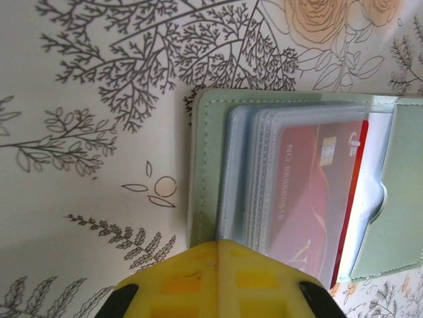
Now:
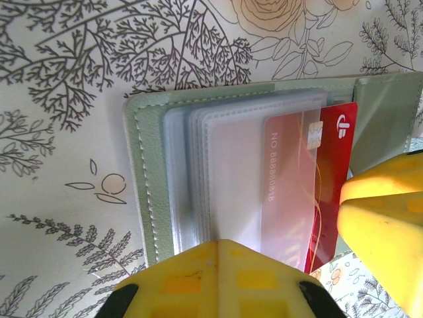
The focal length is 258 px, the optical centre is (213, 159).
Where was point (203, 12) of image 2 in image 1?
[260, 22]
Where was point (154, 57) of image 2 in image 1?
[213, 62]
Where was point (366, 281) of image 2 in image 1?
[378, 292]
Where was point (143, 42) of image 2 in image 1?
[205, 47]
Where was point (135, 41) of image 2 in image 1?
[199, 46]
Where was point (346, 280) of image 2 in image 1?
[361, 290]
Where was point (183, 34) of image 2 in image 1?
[241, 42]
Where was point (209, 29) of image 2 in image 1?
[264, 38]
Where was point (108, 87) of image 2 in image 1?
[170, 89]
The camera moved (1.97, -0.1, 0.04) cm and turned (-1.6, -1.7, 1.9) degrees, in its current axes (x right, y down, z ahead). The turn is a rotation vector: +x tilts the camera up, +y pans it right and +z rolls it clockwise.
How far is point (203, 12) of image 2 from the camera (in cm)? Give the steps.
In image 1: (260, 22)
Lens distortion: small
Corrected for the turn = (260, 22) rotated by (1.6, 1.7, -1.9) degrees = (264, 10)
Shift in x = 264 - 203 = 61 px
Pixels from centre = 264 - 213 = 51 px
Depth = (focal length × move right - pixels from centre × move ahead) / shift = (258 × 1.97 - 51 × 0.04) / 61 = (508.26 - 2.04) / 61 = 506.22 / 61 = 8.3 cm
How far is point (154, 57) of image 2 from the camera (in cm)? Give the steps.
In image 1: (213, 62)
Lens distortion: small
Corrected for the turn = (213, 62) rotated by (1.6, 1.7, -1.9) degrees = (217, 54)
Shift in x = 217 - 154 = 63 px
Pixels from centre = 217 - 213 = 4 px
Depth = (focal length × move right - pixels from centre × move ahead) / shift = (258 × 1.97 - 4 × 0.04) / 63 = (508.26 - 0.16) / 63 = 508.1 / 63 = 8.1 cm
